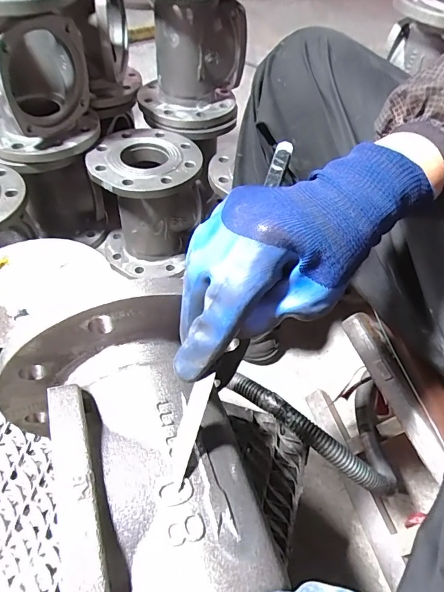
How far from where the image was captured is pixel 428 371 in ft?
1.40

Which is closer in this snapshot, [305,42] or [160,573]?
[160,573]

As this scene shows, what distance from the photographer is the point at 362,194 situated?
23.5 cm

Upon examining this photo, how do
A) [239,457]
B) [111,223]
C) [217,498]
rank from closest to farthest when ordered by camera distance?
1. [217,498]
2. [239,457]
3. [111,223]

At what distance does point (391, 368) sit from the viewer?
1.443 ft

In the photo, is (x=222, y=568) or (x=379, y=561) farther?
(x=379, y=561)

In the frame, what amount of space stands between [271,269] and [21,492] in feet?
1.03

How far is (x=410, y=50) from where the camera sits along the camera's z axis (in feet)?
2.27

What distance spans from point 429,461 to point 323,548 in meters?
0.23

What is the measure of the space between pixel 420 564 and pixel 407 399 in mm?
161

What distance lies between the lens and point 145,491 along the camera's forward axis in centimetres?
21.6

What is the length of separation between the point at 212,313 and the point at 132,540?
121 mm

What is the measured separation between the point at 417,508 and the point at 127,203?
65.7 centimetres

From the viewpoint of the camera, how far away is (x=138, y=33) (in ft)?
5.43

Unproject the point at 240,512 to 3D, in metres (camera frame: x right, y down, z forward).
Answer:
(0.010, 0.121, 0.228)

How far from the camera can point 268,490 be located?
370mm

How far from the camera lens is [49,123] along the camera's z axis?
641 mm

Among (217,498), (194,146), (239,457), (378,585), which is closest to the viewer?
(217,498)

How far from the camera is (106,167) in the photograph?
0.67 meters

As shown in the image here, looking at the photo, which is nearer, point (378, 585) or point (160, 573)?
point (160, 573)

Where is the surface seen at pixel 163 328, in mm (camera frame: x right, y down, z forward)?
(-41, 23, 286)

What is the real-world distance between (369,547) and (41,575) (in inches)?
16.05

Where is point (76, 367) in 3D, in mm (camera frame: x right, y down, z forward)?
(-100, 49, 278)
